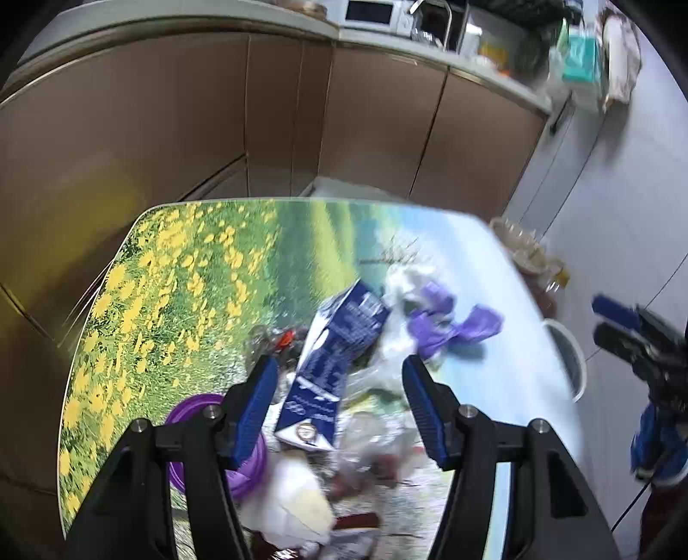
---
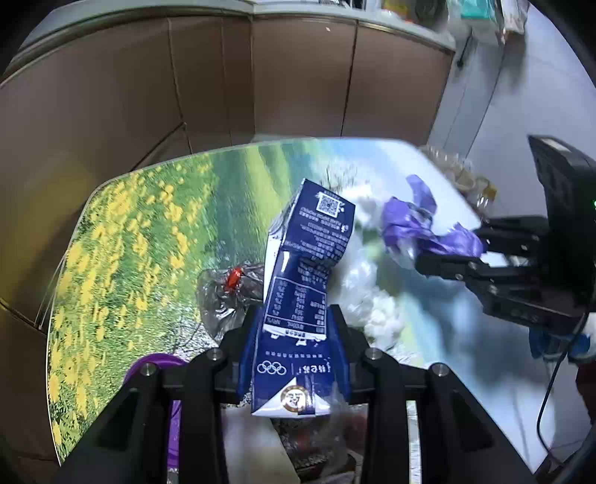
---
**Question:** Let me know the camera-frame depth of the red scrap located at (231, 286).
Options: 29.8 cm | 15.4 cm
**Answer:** 15.4 cm

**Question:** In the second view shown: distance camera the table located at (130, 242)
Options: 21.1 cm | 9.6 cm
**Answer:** 21.1 cm

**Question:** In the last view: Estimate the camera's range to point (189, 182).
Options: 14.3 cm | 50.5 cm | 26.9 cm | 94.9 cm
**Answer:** 26.9 cm

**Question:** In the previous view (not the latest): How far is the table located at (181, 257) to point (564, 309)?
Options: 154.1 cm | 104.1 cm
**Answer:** 104.1 cm

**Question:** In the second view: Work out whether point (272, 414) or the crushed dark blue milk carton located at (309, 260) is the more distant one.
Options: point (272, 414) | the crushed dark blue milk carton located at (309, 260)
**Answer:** the crushed dark blue milk carton located at (309, 260)

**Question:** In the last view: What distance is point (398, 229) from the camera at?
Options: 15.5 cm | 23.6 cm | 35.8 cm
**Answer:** 15.5 cm

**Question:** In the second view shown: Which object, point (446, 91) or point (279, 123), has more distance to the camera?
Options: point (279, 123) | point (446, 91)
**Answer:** point (279, 123)

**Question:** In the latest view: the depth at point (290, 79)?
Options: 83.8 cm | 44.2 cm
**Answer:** 83.8 cm

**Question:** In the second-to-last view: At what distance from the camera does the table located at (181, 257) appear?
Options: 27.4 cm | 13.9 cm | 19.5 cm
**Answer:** 27.4 cm

